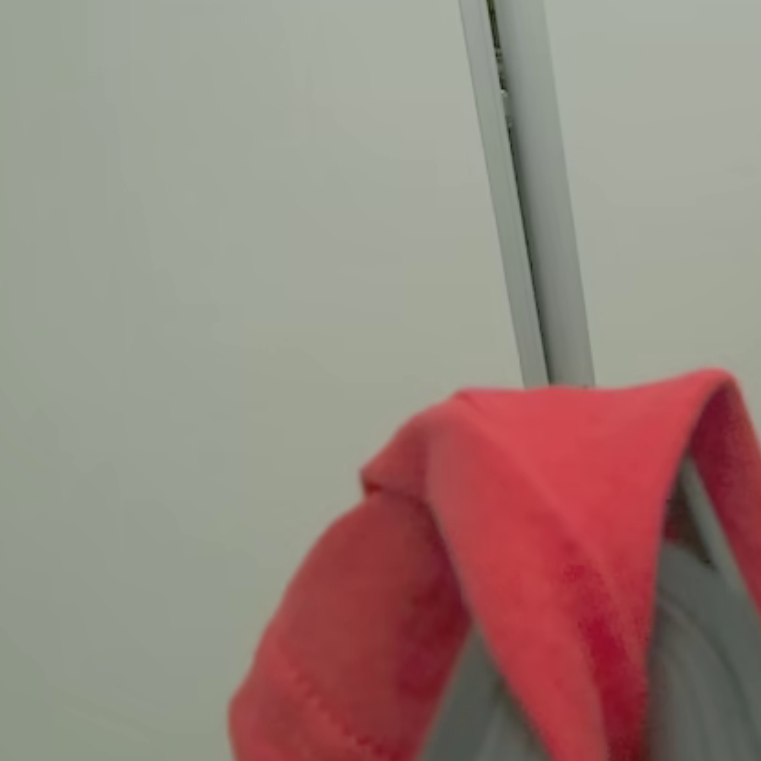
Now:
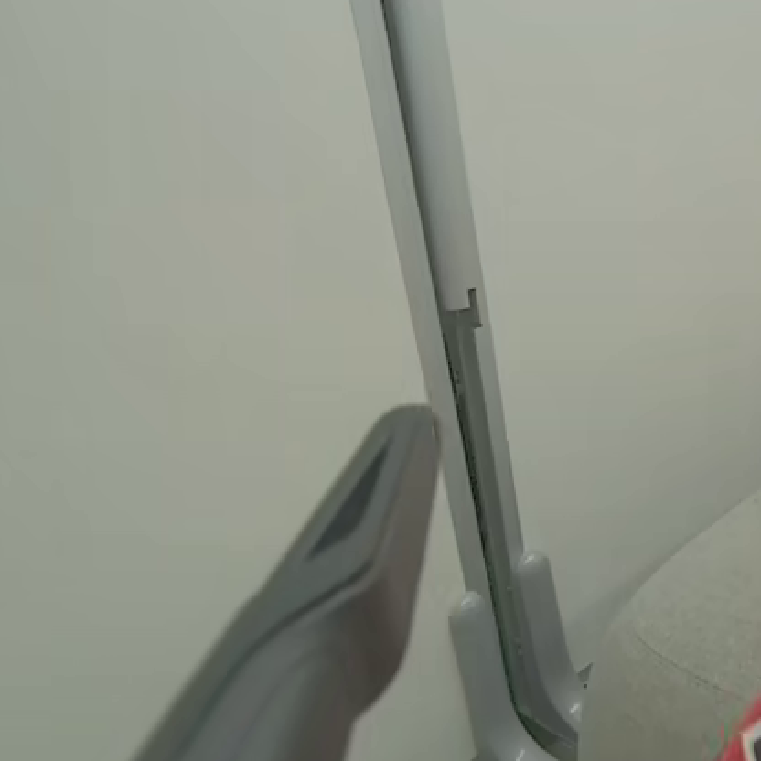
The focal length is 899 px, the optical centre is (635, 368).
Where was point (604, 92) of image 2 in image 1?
[708, 195]
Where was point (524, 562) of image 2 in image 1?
hidden
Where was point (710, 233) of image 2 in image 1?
out of view
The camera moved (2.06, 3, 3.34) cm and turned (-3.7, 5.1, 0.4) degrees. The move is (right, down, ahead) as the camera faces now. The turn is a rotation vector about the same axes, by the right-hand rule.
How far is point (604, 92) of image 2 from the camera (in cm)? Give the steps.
Match in image 1: (708, 195)
Lens distortion: small
Corrected for the turn = (708, 195) rotated by (3.7, -5.1, -0.4) degrees = (627, 134)
Disparity in y = 134 − 92 = 42 px
Pixels from centre = 134 − 368 = -234 px
Depth = (focal length × move down − pixels from centre × move ahead) ÷ disparity = (899 × 3 − (-234) × 3.34) ÷ 42 = (2697 − (-781.56)) ÷ 42 = 3478.56 ÷ 42 = 82.8 cm
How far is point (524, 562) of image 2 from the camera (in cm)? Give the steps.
Match in image 1: hidden, so can't triangulate
Estimated depth ≈ 84.5 cm
